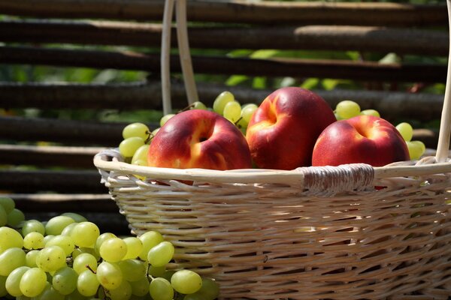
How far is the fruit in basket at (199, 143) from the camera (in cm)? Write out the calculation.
Endpoints: (147, 152), (251, 156)
Physical size ~ 7.0 cm
Size in pixels = sqrt((251 - 147)**2 + (156 - 152)**2) = 104 px
Focal length ~ 2350 px
Depth = focal length * physical size / size in pixels = 2350 * 7.0 / 104 = 158.2 cm
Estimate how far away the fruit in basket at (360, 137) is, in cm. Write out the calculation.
Endpoints: (312, 151), (408, 151)
Physical size ~ 6.5 cm
Size in pixels = 408 - 312 = 96 px
Depth = focal length * physical size / size in pixels = 2350 * 6.5 / 96 = 159.1 cm
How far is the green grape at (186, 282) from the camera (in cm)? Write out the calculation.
Endpoints: (170, 282), (202, 282)
Physical size ~ 2.1 cm
Size in pixels = 202 - 170 = 32 px
Depth = focal length * physical size / size in pixels = 2350 * 2.1 / 32 = 154.2 cm
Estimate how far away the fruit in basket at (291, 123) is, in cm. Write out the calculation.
Endpoints: (249, 121), (335, 121)
Physical size ~ 5.9 cm
Size in pixels = 335 - 249 = 86 px
Depth = focal length * physical size / size in pixels = 2350 * 5.9 / 86 = 161.2 cm
